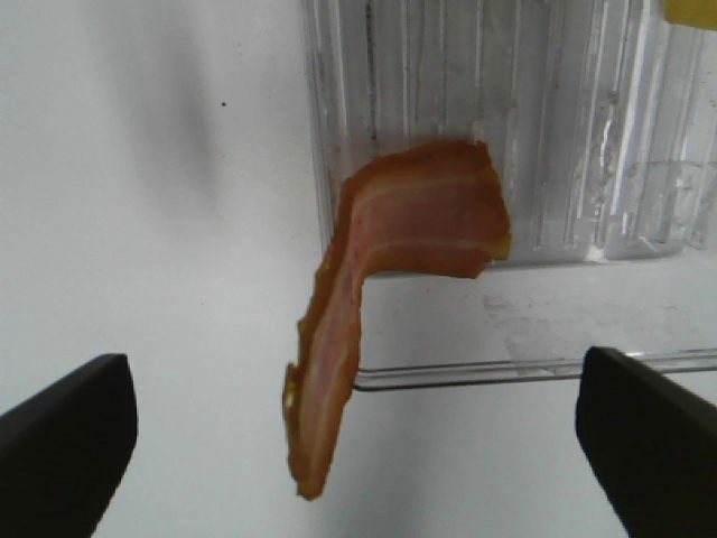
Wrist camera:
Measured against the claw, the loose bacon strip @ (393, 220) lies right.
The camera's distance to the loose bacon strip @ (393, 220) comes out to 178 millimeters.
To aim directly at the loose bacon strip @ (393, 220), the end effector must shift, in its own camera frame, up.
